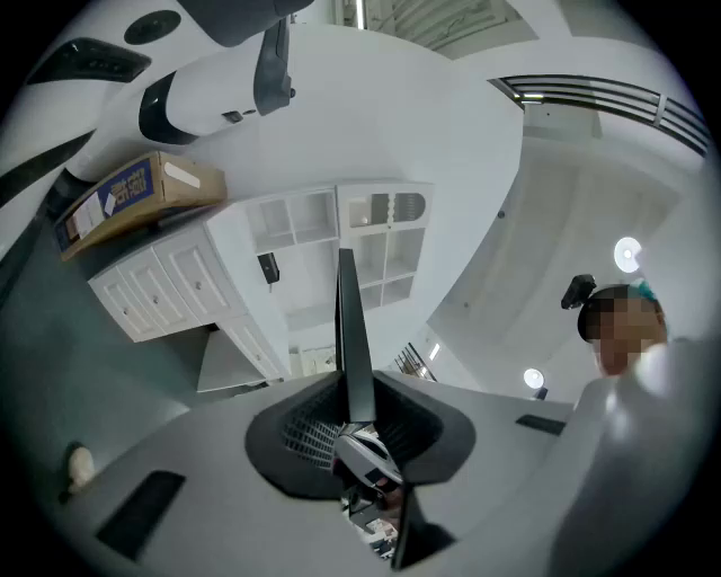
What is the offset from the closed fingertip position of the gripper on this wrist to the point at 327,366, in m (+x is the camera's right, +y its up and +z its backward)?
(-0.421, -0.949, -1.922)

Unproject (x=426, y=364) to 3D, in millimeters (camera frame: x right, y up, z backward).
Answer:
(2234, -2563, -5208)

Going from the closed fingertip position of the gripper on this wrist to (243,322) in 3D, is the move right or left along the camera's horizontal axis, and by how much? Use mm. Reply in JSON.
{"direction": "left", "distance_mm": 499}

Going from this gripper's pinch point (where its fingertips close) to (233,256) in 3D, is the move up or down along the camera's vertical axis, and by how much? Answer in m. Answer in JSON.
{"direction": "up", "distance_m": 0.177}

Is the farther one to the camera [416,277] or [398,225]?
[416,277]

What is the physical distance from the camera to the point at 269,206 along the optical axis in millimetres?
914

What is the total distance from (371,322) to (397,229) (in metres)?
1.109

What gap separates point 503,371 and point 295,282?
5.803 m

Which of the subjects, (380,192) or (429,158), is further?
(429,158)

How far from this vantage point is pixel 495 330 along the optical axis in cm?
392.4

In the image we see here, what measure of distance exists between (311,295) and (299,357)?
0.737 metres

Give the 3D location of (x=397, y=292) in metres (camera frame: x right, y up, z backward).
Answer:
(0.346, -0.039, -1.548)

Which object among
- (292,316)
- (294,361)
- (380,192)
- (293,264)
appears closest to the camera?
(380,192)

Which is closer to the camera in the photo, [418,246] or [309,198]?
[309,198]

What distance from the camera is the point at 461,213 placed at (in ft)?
4.798

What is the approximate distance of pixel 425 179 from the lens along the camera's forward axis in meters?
1.152

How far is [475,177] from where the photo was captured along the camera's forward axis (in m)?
1.282

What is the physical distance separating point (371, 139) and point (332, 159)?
0.291m

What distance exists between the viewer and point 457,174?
1206 millimetres

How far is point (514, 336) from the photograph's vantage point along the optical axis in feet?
11.173

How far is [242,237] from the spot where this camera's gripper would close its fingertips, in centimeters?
86.0

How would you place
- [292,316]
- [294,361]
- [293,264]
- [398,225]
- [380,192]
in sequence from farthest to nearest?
[294,361] > [292,316] > [293,264] > [398,225] > [380,192]

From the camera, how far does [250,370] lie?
951 millimetres

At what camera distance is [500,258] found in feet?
11.042

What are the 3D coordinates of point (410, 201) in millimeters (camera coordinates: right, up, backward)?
(317, 543, -968)

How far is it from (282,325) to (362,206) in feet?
3.151

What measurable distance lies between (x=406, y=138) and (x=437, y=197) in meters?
0.560
